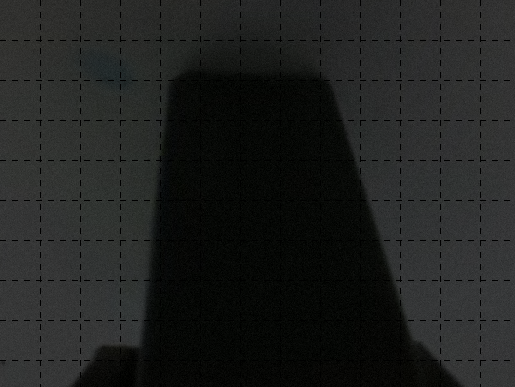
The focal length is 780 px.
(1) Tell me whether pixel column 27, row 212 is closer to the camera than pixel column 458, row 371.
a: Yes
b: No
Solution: a
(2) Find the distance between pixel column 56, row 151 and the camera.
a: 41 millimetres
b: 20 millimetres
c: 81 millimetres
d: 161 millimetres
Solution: d
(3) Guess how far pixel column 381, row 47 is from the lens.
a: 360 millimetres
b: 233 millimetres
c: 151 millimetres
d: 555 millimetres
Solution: c
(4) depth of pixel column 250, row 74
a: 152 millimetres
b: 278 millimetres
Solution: a
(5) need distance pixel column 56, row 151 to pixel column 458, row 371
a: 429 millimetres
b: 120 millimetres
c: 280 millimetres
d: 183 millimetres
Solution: b
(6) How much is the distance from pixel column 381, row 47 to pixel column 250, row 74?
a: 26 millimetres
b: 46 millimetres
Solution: a
